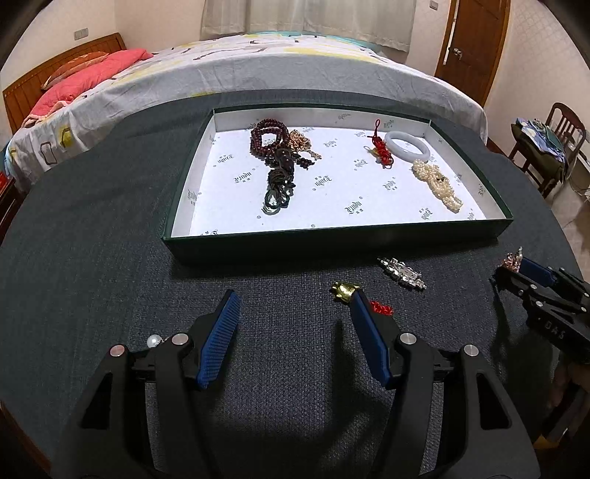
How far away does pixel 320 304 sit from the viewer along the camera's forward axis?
0.144m

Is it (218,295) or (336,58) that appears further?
(336,58)

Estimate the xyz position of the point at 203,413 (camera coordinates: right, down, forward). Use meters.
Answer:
(-0.054, 0.104, 0.096)

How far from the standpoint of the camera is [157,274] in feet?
0.485

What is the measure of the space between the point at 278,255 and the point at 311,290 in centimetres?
3.2

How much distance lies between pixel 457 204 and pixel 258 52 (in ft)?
1.844

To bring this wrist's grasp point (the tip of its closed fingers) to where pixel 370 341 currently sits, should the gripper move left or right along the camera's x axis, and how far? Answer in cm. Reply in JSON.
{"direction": "right", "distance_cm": 3.1}

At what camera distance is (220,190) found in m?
0.201

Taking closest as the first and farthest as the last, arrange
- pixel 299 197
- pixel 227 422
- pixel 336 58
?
pixel 227 422, pixel 299 197, pixel 336 58

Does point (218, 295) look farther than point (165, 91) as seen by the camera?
No

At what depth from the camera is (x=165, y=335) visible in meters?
0.122

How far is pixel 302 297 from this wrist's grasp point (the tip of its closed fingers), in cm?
1.7

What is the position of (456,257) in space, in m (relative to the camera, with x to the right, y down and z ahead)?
(0.149, 0.018, 0.171)

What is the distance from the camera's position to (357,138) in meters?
0.275

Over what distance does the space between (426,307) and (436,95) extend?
0.599 metres

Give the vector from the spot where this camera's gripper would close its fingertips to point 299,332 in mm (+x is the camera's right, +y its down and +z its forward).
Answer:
(3, 24, 2)

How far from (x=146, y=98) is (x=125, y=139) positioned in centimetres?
25.3

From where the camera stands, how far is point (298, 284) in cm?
15.2

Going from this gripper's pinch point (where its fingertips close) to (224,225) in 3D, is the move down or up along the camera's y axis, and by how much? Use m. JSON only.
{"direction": "up", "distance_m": 0.045}

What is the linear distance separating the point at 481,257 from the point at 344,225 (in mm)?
152

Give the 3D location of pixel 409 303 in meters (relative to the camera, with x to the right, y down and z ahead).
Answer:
(0.083, 0.047, 0.146)

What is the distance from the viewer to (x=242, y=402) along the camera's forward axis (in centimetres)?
10.3

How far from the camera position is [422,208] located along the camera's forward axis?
203 mm

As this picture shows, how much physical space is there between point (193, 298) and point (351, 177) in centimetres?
18.3

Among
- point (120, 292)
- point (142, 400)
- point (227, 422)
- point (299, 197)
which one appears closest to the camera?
point (142, 400)

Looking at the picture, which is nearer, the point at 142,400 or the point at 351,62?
the point at 142,400

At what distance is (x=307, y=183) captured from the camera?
21.2 cm
